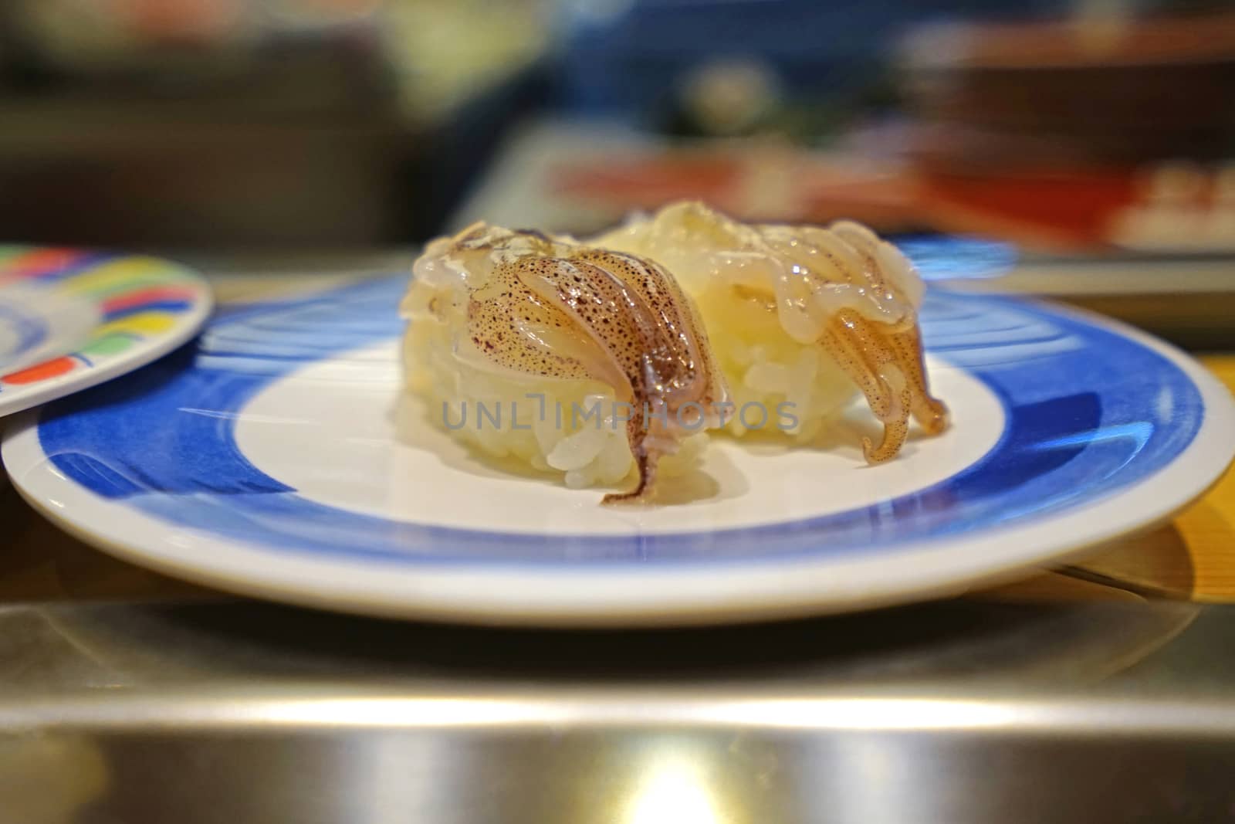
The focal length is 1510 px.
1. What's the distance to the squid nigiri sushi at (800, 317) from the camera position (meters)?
around 0.202 m
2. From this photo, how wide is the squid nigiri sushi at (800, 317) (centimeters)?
around 3.3 cm
